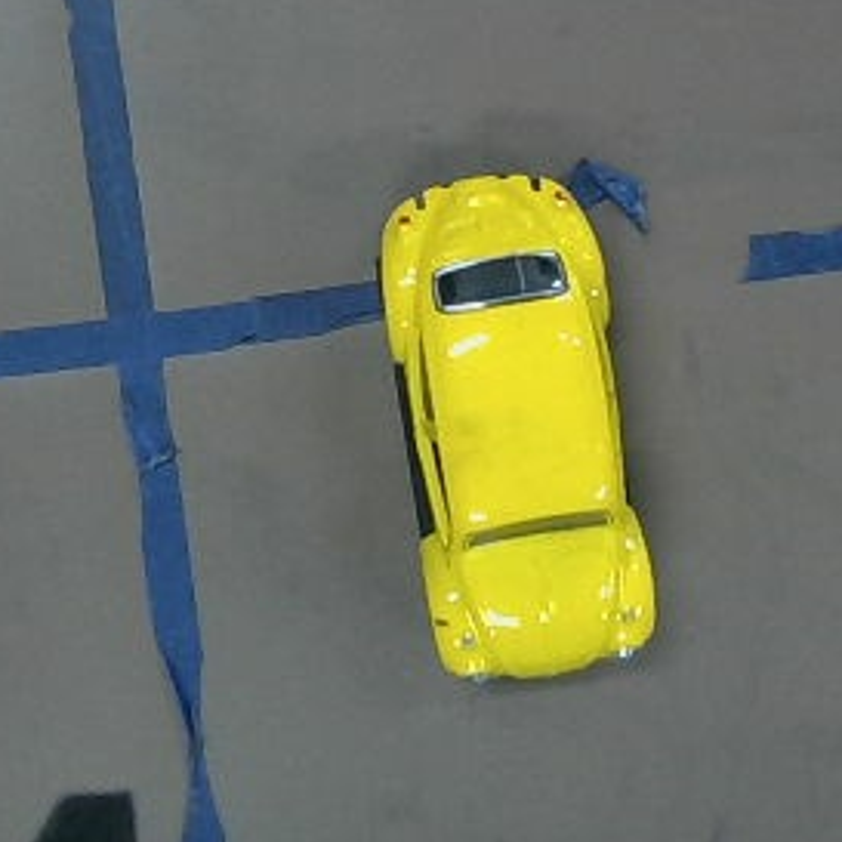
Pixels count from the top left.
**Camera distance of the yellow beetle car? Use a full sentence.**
The estimated depth of the yellow beetle car from the camera is 11.2in.

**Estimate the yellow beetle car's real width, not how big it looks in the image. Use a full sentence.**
The yellow beetle car has a width of 1.7in.

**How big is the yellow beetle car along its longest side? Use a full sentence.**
A ruler laid along the yellow beetle car would read about 4.1in.

